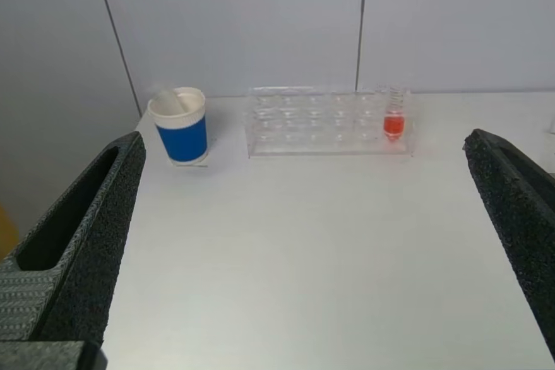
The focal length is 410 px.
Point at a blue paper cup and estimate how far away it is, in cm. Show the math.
Pixel: (182, 128)
Endpoints: (157, 127), (205, 125)
Span in the image = sqrt((205 - 157)**2 + (127 - 125)**2) = 48 px
Real span ~ 6.6 cm
Distance = focal length * real span / span in the image = 410 * 6.6 / 48 = 56.4 cm
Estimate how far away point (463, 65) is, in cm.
68.4
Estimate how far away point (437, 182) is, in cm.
54.9
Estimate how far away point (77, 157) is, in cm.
89.3
